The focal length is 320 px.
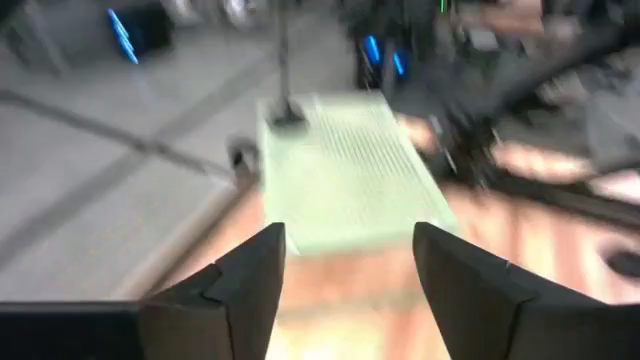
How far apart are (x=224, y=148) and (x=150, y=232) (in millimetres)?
702

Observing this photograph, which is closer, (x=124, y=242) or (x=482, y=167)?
(x=482, y=167)

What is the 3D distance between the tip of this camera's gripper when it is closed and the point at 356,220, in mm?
285

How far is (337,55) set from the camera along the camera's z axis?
10.319 ft

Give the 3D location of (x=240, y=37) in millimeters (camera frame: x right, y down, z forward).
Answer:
(-860, -1537, 3401)

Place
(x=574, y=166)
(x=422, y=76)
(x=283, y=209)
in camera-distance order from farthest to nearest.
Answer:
(x=422, y=76) → (x=574, y=166) → (x=283, y=209)

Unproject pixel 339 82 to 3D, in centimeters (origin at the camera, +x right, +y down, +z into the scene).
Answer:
(14.7, -84.5, 272.0)

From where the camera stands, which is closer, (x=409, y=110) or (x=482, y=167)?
(x=482, y=167)

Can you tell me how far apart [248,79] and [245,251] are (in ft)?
9.42

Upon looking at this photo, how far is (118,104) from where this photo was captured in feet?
7.92

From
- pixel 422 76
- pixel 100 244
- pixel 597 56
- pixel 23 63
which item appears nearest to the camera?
pixel 597 56

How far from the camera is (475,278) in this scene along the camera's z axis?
0.233 feet

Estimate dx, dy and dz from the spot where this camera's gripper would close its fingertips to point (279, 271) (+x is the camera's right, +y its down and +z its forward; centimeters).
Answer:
(-2.3, 0.7, -1.3)

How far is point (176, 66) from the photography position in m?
2.88

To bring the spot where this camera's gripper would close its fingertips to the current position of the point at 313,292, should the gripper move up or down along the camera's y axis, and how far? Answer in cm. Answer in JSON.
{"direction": "down", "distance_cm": 14.4}

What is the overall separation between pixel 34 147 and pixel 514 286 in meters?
2.72

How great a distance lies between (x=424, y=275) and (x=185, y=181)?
191.5 centimetres

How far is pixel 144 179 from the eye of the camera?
1844 mm

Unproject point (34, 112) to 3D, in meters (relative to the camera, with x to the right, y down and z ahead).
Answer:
(-2.077, -0.510, 2.314)

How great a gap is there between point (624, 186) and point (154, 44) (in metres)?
3.45

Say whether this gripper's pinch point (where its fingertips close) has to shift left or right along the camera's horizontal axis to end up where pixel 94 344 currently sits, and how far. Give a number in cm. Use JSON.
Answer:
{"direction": "left", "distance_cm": 3.6}

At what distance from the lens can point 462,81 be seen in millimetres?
2321

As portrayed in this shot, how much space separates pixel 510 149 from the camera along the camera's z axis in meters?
0.74

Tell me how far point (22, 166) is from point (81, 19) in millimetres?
1602

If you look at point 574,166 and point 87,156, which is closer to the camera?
point 574,166

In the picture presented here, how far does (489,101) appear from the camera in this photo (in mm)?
605

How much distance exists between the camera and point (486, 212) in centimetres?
59.7
